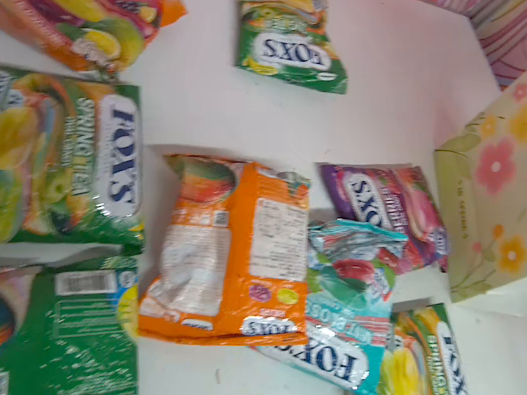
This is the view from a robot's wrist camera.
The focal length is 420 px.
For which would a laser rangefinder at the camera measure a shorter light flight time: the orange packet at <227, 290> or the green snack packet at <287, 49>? The orange packet
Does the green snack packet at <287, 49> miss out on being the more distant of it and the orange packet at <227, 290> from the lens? No
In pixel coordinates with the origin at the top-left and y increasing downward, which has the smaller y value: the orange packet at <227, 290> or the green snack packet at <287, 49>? The green snack packet
